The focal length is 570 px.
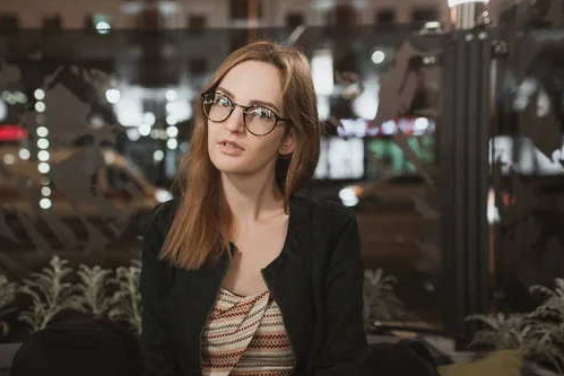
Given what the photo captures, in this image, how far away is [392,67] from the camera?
9.77 ft

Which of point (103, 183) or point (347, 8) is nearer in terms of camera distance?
point (103, 183)

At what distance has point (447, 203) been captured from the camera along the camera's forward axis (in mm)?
2942

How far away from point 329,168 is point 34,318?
67.3 inches

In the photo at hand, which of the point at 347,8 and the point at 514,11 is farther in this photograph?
the point at 347,8

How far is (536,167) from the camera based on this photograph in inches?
108

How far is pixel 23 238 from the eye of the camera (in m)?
2.94

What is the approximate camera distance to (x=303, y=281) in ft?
5.17

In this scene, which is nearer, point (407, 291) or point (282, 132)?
point (282, 132)

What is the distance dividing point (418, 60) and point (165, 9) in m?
21.8

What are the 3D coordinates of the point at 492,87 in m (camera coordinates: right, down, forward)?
(1.06, -0.51, 2.90)

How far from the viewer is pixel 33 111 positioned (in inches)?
115

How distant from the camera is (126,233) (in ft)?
9.82

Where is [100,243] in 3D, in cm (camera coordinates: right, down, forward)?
(-95, 29, 298)

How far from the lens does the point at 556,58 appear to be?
2521 mm

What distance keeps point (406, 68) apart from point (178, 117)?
123cm

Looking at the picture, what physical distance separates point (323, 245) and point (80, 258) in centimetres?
180

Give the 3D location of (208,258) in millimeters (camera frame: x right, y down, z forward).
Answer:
(-206, 197, 1606)

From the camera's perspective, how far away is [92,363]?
6.56ft

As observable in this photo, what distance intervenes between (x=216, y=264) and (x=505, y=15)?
215 centimetres

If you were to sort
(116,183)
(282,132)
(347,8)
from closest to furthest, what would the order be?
(282,132) < (116,183) < (347,8)

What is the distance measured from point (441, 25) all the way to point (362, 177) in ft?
3.06

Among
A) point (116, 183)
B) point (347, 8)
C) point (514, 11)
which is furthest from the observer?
point (347, 8)
